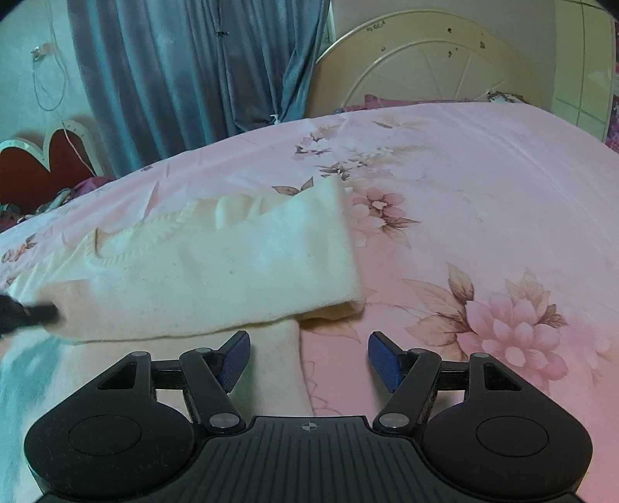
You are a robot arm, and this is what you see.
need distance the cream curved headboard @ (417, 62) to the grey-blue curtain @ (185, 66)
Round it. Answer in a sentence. The straight-line distance between the cream curved headboard @ (417, 62) and the grey-blue curtain @ (185, 66) is 49 inches.
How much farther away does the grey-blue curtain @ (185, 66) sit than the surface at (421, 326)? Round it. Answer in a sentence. Relative to the surface at (421, 326), the grey-blue curtain @ (185, 66) is further back by 35 inches.
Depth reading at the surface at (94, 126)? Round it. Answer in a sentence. The camera is separated from the surface at (94, 126) by 45 inches.
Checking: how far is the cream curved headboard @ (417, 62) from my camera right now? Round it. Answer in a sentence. The camera sees the cream curved headboard @ (417, 62) at a depth of 49 inches.
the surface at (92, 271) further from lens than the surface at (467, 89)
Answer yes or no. no
